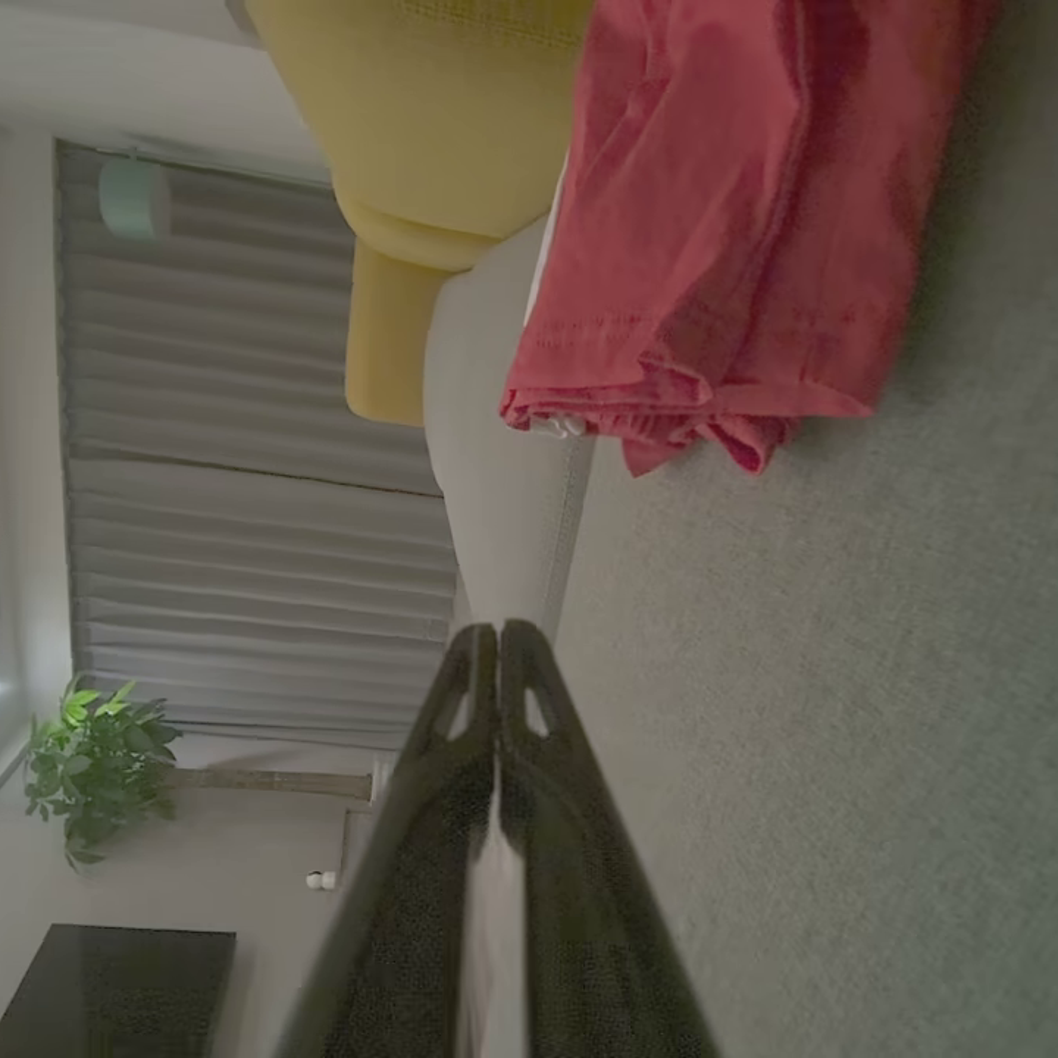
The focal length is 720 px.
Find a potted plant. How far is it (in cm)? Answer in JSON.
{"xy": [100, 761], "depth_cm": 339.0}
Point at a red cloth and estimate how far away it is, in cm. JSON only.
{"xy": [760, 105], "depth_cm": 16.4}
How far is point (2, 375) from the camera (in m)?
3.489
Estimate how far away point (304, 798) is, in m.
3.873
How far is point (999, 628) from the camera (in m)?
0.141
